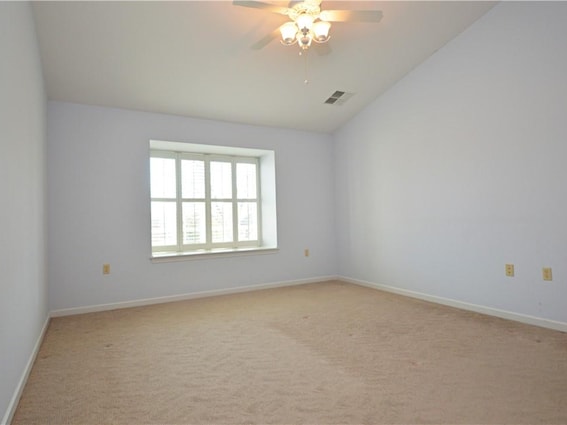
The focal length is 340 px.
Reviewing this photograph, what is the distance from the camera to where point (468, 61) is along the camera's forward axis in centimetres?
348

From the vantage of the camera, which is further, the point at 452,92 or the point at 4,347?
the point at 452,92

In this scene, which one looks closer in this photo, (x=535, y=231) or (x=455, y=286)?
(x=535, y=231)

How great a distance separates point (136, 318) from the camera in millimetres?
3391

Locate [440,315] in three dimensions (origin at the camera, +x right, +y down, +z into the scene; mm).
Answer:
(1518, 995, 3293)

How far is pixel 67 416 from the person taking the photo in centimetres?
167

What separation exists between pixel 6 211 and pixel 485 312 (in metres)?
3.86

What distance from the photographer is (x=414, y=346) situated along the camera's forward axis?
8.26 feet

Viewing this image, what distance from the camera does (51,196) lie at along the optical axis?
3.51 m

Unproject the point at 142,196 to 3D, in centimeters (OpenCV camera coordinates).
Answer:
(-167, -19, 400)

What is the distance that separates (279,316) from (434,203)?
7.01ft

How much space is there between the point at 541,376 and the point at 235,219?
3.86m

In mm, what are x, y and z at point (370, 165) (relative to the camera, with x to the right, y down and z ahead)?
(1203, -651, 4700)

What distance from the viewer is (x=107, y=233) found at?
3782mm

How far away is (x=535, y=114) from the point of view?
2974mm

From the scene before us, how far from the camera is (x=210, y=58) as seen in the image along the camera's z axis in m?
3.34

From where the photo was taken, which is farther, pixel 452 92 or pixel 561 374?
pixel 452 92

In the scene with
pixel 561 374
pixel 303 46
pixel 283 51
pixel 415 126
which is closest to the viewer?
pixel 561 374

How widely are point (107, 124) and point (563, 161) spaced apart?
4460 mm

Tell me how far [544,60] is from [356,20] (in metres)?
1.72

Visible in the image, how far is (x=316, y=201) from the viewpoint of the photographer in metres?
5.22

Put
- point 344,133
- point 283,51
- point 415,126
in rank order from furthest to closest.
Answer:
1. point 344,133
2. point 415,126
3. point 283,51

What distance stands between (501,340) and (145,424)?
2.52 metres
